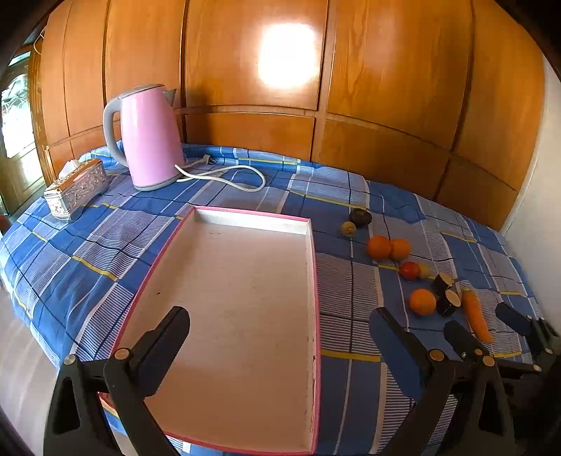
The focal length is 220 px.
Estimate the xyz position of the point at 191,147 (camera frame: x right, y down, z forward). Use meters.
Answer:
(-0.253, -0.280, 0.543)

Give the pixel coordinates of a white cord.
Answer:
(224, 173)

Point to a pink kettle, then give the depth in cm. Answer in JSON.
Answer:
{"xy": [149, 137], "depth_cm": 35.9}

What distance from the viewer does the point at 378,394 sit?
6.37 inches

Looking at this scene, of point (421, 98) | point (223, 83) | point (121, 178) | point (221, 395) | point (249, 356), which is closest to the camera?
point (221, 395)

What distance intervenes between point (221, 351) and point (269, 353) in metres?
0.048

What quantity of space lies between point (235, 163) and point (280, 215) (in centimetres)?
31.6

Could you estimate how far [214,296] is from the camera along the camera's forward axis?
239 mm

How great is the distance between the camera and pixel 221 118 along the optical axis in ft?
1.638

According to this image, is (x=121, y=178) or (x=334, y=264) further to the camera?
(x=121, y=178)

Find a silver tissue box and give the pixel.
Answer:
(75, 188)

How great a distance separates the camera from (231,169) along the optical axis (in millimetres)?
513

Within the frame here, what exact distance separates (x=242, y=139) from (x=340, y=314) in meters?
0.500

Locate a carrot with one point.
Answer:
[474, 315]

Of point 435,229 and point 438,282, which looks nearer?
point 438,282

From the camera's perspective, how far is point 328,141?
1.639ft

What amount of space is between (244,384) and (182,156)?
0.503 m

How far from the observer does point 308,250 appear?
292 millimetres

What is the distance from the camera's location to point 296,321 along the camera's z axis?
0.737ft

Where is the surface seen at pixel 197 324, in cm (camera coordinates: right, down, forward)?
(-8.7, 8.6, 20.9)

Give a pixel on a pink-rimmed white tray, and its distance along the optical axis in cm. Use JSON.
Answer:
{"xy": [309, 242], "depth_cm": 29.5}

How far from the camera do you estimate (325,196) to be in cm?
44.2
